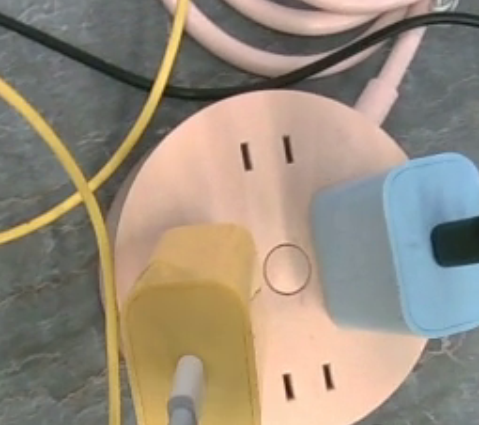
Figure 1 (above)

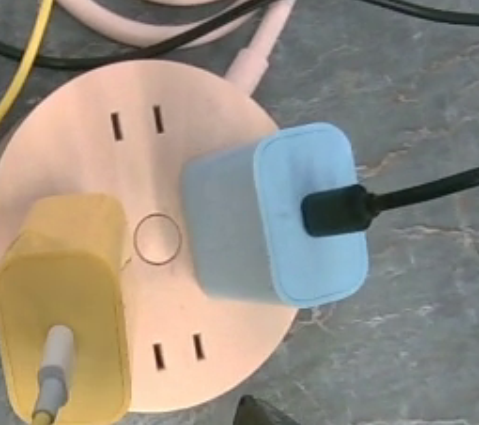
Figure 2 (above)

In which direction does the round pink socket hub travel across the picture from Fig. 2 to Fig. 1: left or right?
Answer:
Right
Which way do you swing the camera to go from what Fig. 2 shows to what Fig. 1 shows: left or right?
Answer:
Left
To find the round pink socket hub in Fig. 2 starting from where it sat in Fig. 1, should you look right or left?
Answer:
Left
